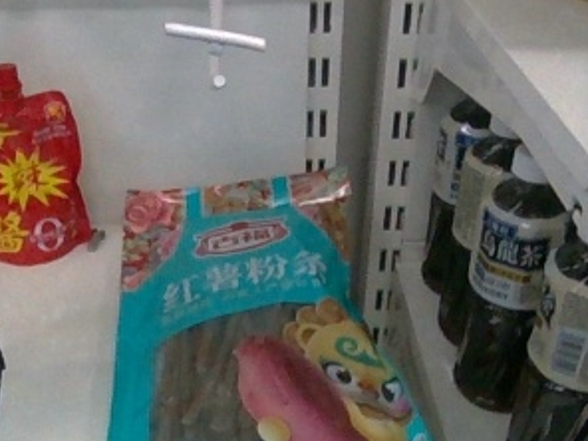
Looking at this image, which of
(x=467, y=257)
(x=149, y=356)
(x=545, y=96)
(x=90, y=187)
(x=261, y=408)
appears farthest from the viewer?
(x=90, y=187)

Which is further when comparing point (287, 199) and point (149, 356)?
point (287, 199)

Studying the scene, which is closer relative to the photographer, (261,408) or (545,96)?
(545,96)

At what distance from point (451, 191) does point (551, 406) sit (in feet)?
0.701

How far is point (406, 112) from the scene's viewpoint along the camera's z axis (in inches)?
27.96

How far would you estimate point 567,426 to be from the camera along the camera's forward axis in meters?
0.523

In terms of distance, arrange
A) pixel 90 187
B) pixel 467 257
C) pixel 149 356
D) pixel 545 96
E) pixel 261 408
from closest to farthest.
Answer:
pixel 545 96
pixel 261 408
pixel 149 356
pixel 467 257
pixel 90 187

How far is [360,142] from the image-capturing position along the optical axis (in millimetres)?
747

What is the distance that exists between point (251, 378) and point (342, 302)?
0.338ft

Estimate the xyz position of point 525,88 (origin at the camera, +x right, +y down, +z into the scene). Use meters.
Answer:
(0.119, -0.069, 0.417)

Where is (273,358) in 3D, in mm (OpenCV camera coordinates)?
(-14, 88, 516)

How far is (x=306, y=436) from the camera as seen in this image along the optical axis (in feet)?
1.537

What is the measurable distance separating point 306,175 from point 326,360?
235mm

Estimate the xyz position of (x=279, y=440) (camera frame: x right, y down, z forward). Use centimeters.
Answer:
(-0.9, 12.5, 46.5)

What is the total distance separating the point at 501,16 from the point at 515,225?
0.449 feet

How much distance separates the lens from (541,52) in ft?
1.475

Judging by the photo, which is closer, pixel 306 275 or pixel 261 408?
pixel 261 408

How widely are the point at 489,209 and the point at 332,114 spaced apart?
0.670 ft

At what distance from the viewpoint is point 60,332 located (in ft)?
1.989

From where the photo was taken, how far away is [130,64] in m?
0.653

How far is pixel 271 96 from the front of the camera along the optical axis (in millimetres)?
689

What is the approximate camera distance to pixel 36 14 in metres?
0.619

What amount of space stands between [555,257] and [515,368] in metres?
0.130
